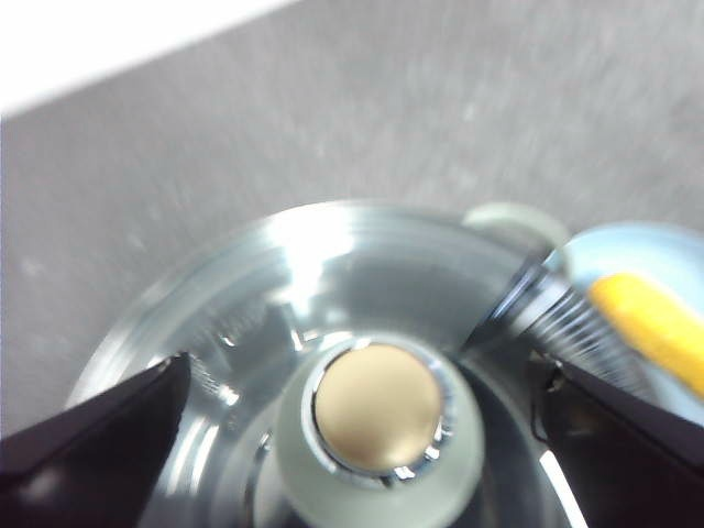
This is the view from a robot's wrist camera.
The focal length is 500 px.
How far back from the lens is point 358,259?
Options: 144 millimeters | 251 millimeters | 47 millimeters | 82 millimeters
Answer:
251 millimeters
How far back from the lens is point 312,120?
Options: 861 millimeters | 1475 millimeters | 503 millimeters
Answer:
503 millimeters
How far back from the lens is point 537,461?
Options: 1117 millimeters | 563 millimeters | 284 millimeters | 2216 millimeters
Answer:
284 millimeters
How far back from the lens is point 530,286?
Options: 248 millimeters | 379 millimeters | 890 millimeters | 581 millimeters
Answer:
248 millimeters
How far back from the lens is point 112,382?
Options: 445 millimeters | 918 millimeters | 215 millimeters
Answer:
215 millimeters
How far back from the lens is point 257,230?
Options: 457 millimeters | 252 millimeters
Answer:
252 millimeters
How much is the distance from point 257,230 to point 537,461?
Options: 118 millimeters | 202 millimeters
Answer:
202 millimeters
